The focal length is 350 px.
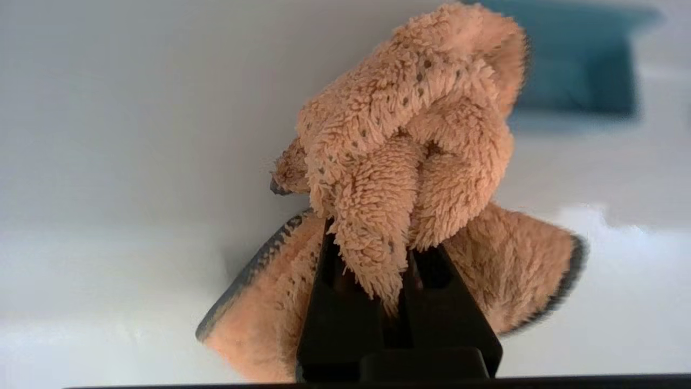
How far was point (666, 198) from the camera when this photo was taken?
222 mm

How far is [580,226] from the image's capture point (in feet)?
0.710

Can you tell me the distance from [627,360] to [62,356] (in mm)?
351

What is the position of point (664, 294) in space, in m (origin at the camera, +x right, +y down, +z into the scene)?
(0.201, 0.062, 0.218)

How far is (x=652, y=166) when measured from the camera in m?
0.223

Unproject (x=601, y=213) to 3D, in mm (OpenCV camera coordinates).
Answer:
(160, 11, 217)

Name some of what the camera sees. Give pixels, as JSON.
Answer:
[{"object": "towel", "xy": [411, 162]}]

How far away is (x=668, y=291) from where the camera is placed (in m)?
0.218

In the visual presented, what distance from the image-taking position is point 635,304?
0.709 ft

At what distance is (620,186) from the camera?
0.220m

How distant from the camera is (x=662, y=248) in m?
0.220

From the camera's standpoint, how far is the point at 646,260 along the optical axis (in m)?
0.219
